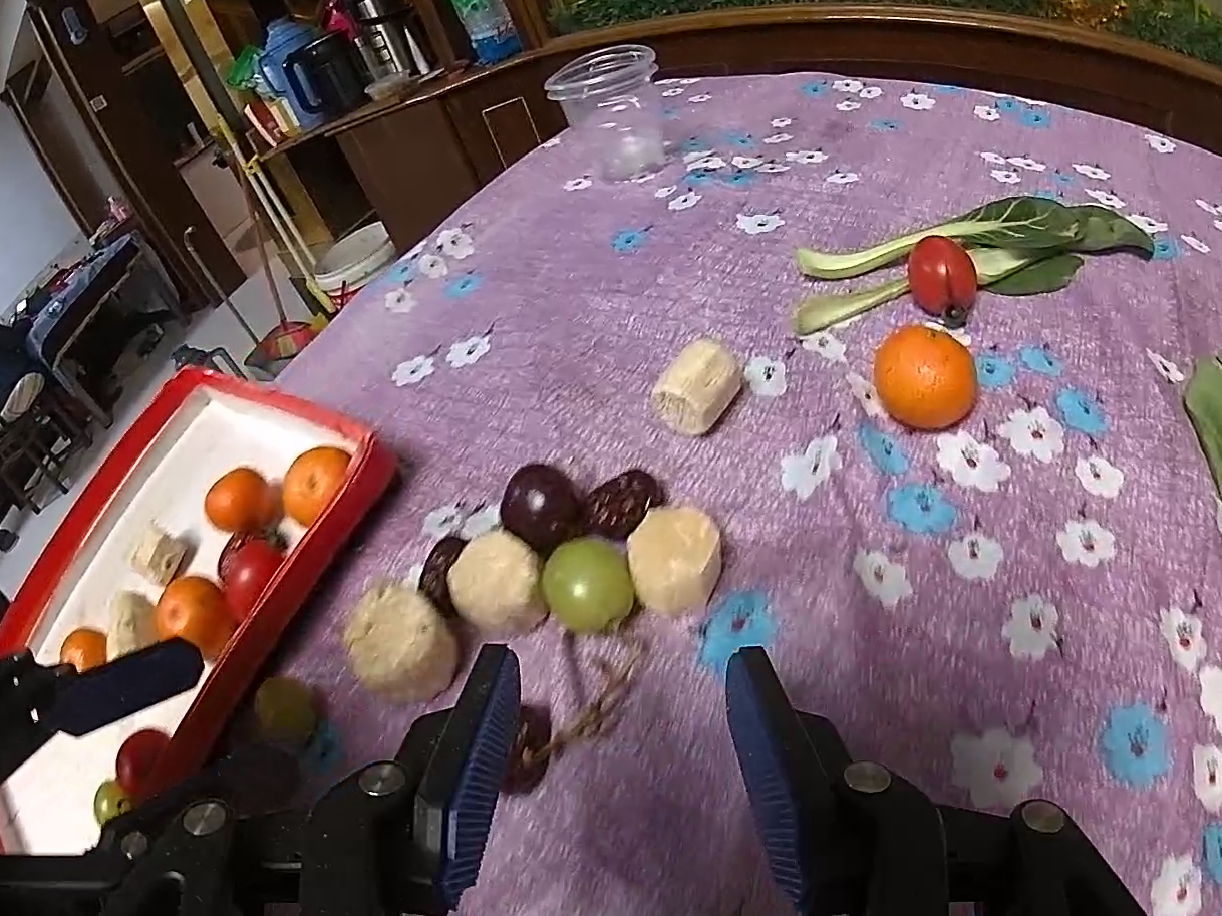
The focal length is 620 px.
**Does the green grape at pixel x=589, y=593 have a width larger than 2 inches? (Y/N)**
N

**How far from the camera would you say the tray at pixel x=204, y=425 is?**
Estimated at 12.4 inches.

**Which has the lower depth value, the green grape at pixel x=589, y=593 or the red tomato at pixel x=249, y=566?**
The green grape is nearer the lens.

